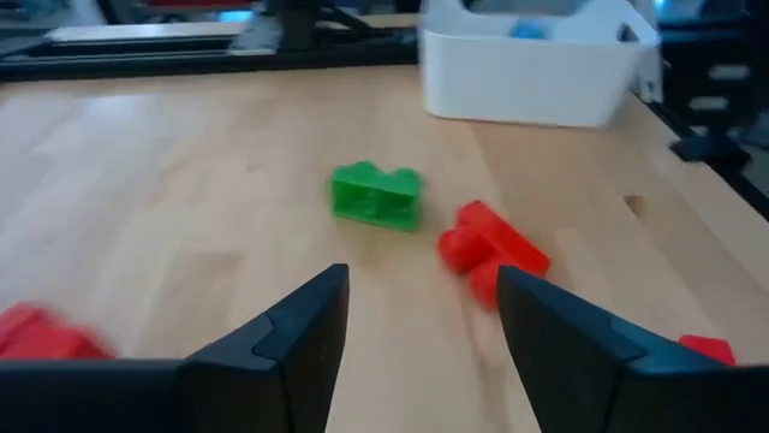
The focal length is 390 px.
the red brick near column 493, row 250 from gripper fingertips: 13 cm.
